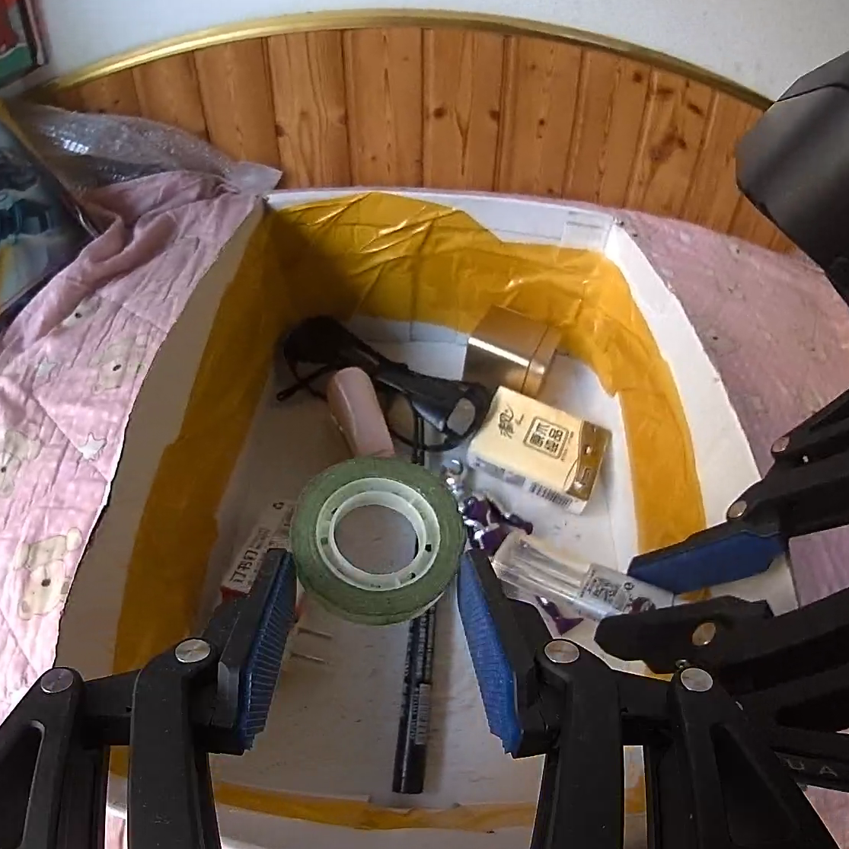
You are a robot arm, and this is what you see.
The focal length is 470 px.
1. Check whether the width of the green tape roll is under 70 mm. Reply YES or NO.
YES
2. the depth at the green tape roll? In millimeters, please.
114 mm
